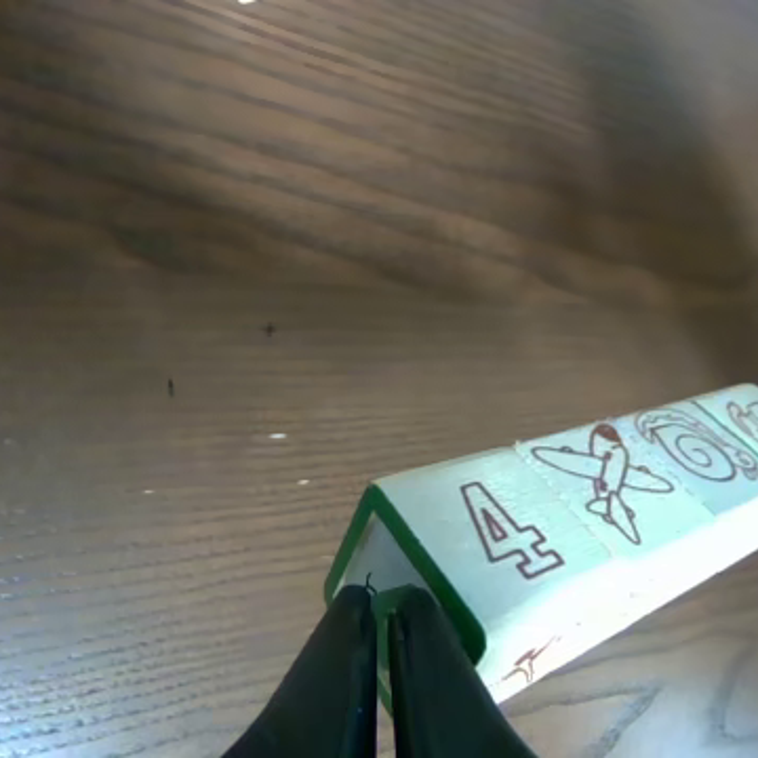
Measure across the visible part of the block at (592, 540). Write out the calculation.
Actual size ≈ 3.5 cm
Edge pixels: (534, 441), (637, 617)
Size in the image = sqrt((637 - 534)^2 + (617 - 441)^2) = 204 px
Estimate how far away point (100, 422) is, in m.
0.20
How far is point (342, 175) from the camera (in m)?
0.25
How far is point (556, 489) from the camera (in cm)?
11.3
